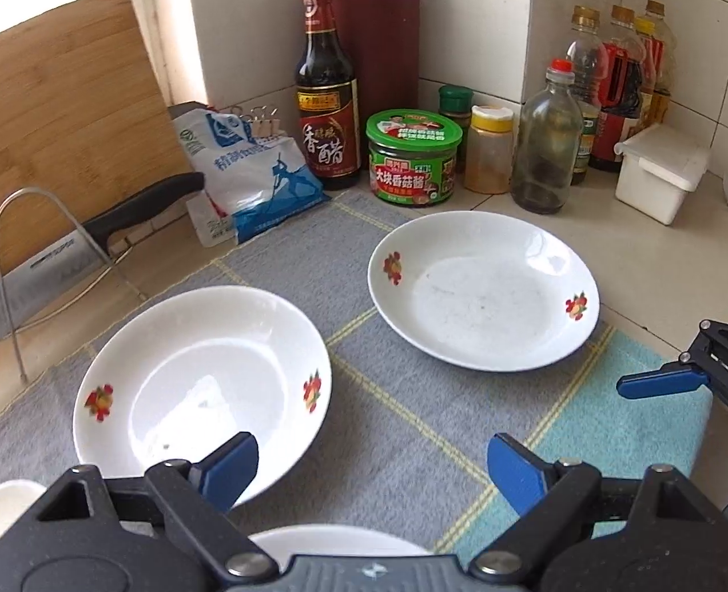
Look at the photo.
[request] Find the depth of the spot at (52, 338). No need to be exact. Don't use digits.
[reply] thirty-four centimetres
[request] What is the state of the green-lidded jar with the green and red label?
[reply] Closed and upright
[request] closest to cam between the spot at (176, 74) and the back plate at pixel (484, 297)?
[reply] the back plate at pixel (484, 297)
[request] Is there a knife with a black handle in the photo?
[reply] Yes, a knife with a black handle is visible on the left.
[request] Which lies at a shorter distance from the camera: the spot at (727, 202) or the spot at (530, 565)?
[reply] the spot at (530, 565)
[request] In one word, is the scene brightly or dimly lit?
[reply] Brightly
